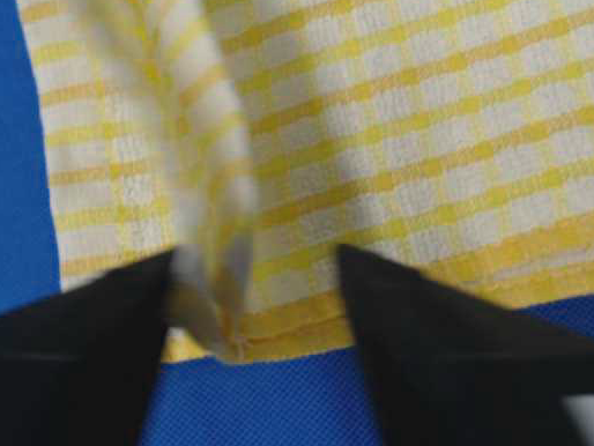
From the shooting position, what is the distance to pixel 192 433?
0.199m

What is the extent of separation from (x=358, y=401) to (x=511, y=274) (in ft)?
0.166

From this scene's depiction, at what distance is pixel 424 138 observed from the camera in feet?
0.647

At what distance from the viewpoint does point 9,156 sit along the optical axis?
22.1 cm

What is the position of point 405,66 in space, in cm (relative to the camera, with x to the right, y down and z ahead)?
(2.9, -4.2, 20.2)

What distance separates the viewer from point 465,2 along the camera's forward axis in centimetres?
20.2

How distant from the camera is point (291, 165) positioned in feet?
0.656

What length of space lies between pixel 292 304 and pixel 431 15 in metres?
0.085

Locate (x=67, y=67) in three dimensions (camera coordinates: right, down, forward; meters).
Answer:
(-0.065, -0.044, 0.211)

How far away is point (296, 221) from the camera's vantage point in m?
0.197

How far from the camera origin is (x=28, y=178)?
21.9 cm

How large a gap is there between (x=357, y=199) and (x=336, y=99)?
0.028 meters

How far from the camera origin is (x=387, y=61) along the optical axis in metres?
0.202

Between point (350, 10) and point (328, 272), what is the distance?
0.071 meters

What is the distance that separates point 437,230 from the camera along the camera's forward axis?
19.2 cm

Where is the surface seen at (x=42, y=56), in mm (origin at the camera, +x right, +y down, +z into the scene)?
(-73, -48, 213)

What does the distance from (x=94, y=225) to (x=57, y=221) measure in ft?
0.036

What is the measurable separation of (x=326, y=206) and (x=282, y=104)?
3.1cm
